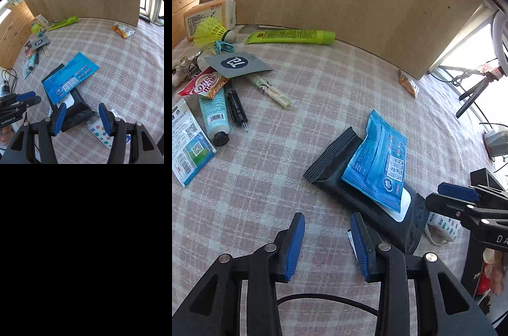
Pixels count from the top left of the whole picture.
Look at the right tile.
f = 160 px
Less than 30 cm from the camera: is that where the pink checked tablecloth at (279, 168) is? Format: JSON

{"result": true}

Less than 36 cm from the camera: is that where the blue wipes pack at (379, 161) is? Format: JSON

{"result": true}

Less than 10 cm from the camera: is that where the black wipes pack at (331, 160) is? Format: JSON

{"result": false}

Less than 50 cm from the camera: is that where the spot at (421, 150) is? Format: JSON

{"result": true}

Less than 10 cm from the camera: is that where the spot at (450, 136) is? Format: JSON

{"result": false}

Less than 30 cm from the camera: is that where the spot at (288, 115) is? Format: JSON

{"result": true}

